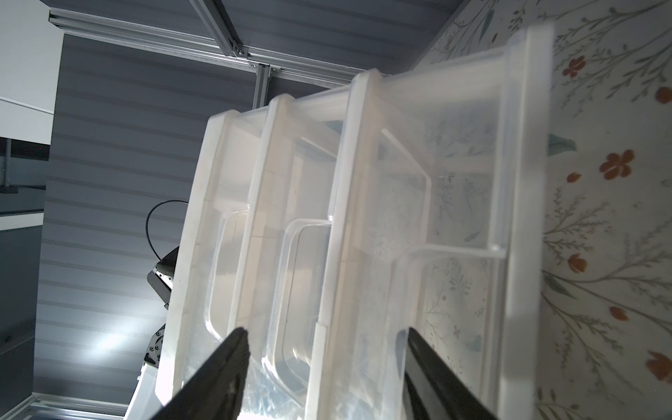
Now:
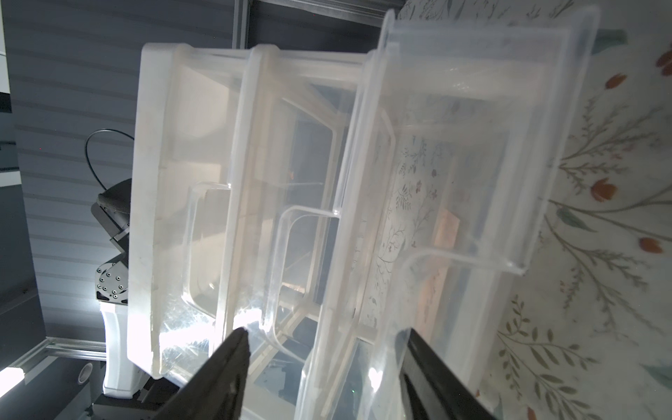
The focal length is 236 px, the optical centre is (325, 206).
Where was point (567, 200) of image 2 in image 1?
[551, 269]
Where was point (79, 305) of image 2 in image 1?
[76, 356]
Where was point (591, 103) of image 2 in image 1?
[558, 192]
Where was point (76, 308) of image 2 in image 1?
[71, 360]
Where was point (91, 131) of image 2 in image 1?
[117, 183]
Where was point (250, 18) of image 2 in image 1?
[269, 90]
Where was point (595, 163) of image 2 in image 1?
[568, 240]
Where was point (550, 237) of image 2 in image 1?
[542, 301]
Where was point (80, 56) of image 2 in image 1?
[118, 120]
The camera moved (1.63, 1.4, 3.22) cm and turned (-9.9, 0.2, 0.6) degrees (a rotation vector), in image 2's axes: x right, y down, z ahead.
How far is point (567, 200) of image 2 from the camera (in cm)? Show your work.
Match in image 1: (551, 269)
Lens distortion: small
Corrected for the turn = (551, 269) rotated by (9.9, -0.2, -0.6) degrees = (543, 224)
Parallax in x = 543 - 567 = -24 px
Pixels from centre = 543 - 325 = 218 px
Depth = (focal length * move right - pixels from centre * move ahead) / parallax = (236 * 1.63 - 218 * 3.22) / (-24) = (384.68 - 701.96) / (-24) = -317.28 / (-24) = 13.2 cm
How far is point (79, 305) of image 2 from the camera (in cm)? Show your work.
Match in image 1: (76, 356)
Lens distortion: small, but non-square pixels can throw off triangulation
Depth by eye ≈ 71.2 cm
